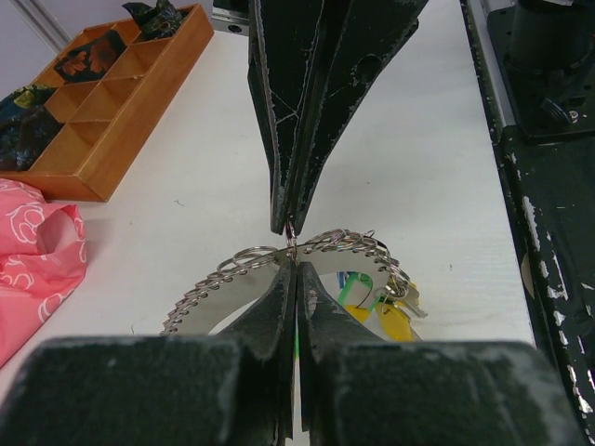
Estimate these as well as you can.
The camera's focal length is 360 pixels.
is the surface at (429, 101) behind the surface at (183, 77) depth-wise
No

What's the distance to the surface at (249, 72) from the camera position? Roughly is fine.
16 cm

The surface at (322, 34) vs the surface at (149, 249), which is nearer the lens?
The surface at (322, 34)

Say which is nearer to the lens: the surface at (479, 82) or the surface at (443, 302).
The surface at (443, 302)

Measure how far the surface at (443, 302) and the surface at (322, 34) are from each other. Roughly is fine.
20 cm

